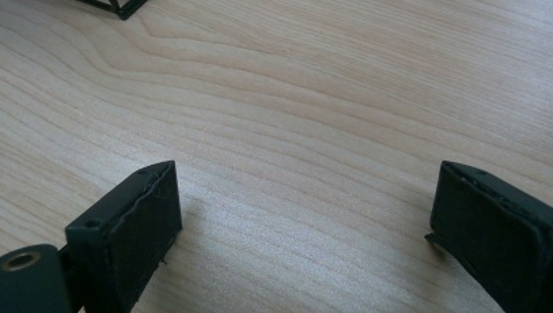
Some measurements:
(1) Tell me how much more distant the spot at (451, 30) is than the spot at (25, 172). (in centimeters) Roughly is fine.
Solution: 3 cm
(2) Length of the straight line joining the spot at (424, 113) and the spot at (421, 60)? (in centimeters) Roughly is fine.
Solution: 3 cm
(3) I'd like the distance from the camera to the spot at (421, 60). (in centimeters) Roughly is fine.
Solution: 13 cm
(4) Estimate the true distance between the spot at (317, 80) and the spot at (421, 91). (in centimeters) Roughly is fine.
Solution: 4 cm
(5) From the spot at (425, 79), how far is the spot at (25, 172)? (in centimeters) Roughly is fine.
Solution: 16 cm
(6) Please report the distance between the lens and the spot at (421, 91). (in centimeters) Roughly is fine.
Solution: 13 cm
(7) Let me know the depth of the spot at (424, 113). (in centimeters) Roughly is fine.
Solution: 12 cm
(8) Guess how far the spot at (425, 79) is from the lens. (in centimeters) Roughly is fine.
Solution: 13 cm
